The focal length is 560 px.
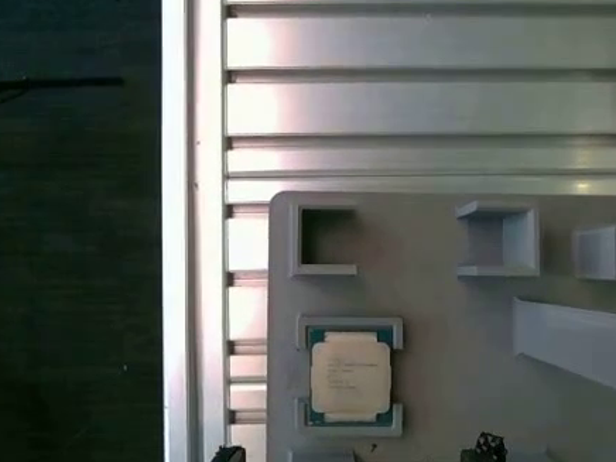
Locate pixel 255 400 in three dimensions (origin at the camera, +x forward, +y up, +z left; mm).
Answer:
(323, -98, 31)

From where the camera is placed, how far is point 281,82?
336 millimetres

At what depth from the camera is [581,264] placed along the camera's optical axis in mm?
315

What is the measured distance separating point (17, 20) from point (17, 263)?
0.519m

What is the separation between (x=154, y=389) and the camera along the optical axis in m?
1.157

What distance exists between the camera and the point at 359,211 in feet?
1.062

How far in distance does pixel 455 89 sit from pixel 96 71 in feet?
3.438

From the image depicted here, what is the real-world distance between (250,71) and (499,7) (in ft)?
0.506

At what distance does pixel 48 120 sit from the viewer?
119.3 cm

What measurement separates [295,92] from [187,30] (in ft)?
0.245

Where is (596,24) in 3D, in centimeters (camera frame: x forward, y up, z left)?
(33.5, 12.4, -17.4)

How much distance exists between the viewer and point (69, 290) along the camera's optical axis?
116.8 cm

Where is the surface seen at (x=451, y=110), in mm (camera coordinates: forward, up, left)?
(333, 71, -85)

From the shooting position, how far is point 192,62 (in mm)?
337

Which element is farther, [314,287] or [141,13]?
[141,13]

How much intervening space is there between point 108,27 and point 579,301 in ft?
3.800

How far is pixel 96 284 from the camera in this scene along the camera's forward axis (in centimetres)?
116.9

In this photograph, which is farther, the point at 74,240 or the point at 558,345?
the point at 74,240

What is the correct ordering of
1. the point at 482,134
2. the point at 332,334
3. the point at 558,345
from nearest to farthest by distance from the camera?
the point at 558,345 < the point at 332,334 < the point at 482,134

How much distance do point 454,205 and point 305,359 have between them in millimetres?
122

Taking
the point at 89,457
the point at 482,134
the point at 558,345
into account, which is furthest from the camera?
the point at 89,457

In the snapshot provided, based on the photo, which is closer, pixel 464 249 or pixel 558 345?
pixel 558 345

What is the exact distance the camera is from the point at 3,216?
1.180 metres
